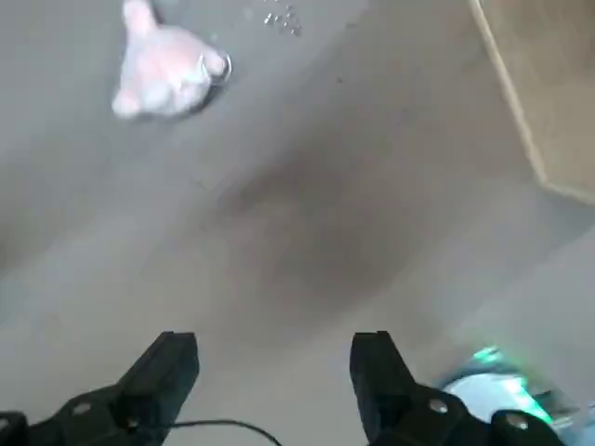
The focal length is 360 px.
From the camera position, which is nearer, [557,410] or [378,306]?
[378,306]

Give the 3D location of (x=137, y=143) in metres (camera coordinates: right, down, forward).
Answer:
(-0.173, -0.089, 0.380)

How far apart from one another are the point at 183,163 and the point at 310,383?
0.367 meters

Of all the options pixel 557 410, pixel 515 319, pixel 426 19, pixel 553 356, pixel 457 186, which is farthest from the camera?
pixel 557 410

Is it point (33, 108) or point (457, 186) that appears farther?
point (457, 186)

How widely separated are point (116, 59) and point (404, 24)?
0.988ft

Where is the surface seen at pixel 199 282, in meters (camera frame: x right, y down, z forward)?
(-0.126, 0.069, 0.449)

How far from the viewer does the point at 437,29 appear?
39.5 centimetres

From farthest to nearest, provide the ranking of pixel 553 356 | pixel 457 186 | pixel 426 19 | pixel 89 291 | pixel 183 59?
pixel 553 356 > pixel 457 186 > pixel 89 291 > pixel 426 19 > pixel 183 59

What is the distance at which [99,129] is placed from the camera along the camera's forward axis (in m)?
0.369

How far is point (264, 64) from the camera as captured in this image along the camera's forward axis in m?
0.376

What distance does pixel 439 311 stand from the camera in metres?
0.535

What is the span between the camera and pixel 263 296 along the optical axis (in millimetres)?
473

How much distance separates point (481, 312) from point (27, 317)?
61.8cm

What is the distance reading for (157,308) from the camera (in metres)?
0.452

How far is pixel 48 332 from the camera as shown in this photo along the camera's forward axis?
0.436 metres

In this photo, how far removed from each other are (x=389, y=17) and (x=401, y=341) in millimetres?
433

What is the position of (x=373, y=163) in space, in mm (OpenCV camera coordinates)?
(88, -76, 436)

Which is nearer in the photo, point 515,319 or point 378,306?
point 378,306

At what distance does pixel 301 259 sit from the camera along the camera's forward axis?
1.522 ft

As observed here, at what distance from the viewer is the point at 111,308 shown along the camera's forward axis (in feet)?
1.444

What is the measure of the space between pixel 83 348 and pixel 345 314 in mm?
345

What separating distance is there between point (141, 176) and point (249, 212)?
0.125 meters
